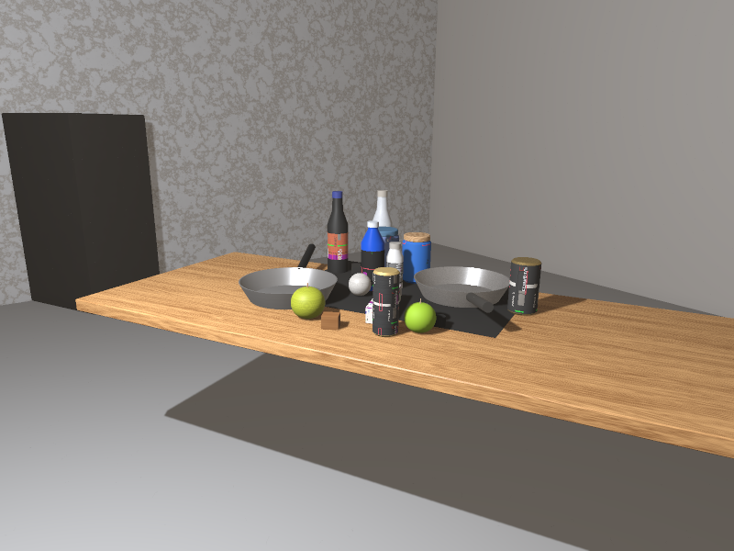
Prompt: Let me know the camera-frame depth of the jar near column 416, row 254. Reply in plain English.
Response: 1.44 metres from the camera.

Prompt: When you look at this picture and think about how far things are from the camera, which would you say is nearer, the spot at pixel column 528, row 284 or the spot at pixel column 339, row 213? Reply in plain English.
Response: Should be the spot at pixel column 528, row 284.

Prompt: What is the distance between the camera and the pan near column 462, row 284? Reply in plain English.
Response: Roughly 1.45 metres from the viewpoint.

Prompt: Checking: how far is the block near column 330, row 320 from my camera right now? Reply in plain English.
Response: Roughly 1.12 metres from the viewpoint.

